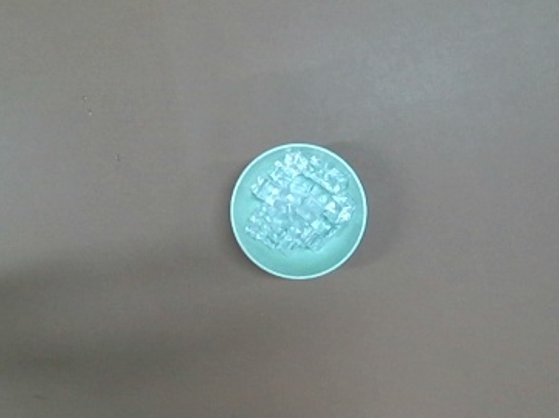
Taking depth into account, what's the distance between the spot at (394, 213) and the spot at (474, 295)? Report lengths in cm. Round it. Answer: Just about 13 cm.
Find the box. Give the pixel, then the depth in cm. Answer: I can't spot any box.
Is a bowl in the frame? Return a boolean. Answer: True
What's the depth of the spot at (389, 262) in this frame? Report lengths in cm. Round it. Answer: 64 cm or so.
